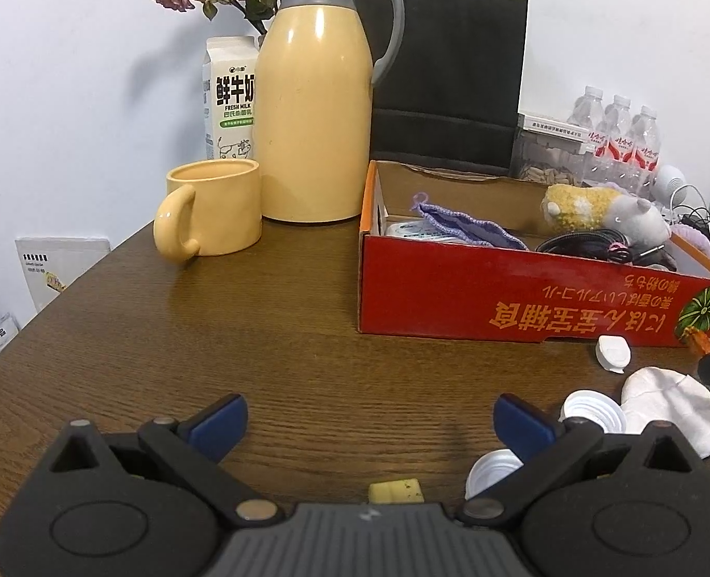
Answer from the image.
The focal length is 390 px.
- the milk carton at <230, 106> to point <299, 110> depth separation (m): 0.089
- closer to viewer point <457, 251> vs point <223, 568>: point <223, 568>
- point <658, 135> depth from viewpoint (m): 0.534
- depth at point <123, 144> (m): 0.674
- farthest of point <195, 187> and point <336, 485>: point <195, 187>
